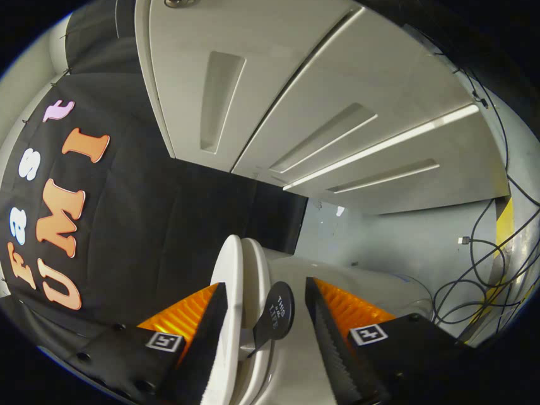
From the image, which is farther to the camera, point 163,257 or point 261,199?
point 261,199

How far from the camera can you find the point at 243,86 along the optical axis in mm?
150

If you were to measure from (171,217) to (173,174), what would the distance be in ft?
0.791

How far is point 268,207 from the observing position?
3.708 feet

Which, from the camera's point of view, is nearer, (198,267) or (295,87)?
(295,87)

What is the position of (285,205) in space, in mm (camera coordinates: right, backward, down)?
(88, -1173, 23)

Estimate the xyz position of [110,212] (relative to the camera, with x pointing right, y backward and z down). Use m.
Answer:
(-0.760, -0.771, 0.059)

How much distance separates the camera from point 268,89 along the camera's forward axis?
0.147 m

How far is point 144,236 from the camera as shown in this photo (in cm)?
85.0

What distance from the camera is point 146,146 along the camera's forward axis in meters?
0.851

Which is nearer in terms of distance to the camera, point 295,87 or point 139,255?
point 295,87

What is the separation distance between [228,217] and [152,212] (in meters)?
0.379

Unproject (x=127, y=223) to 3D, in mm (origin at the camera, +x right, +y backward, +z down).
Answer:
(-678, -812, 113)

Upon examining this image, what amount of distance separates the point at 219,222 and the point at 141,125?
2.335ft

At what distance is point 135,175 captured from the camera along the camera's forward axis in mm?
831

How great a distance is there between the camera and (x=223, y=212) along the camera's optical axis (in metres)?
1.024

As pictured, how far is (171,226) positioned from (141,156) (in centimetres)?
42.5

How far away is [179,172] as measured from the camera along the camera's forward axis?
926mm

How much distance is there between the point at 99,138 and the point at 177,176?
516mm

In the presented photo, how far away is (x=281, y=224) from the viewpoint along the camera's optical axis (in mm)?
1169

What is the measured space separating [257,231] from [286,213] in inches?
8.12
